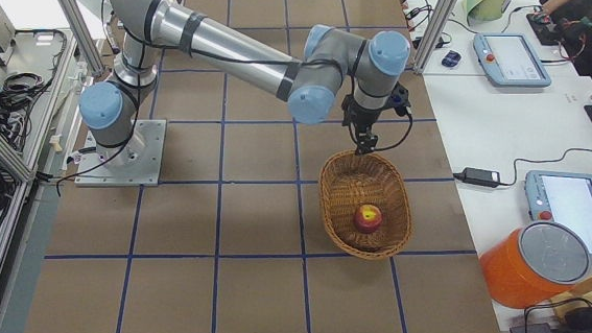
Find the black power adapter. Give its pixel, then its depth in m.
(471, 175), 1.257 m
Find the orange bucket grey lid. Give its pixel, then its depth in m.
(534, 264), 0.910 m
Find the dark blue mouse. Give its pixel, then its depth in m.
(452, 58), 1.527 m
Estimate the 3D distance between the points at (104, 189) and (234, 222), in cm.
41.4
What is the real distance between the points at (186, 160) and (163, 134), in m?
0.129
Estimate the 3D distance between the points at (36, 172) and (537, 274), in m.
2.178
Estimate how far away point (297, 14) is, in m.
1.588
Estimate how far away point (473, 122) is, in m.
1.395
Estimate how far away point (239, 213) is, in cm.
113.1
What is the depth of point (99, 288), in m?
1.022
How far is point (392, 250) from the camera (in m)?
0.998
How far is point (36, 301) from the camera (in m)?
1.008
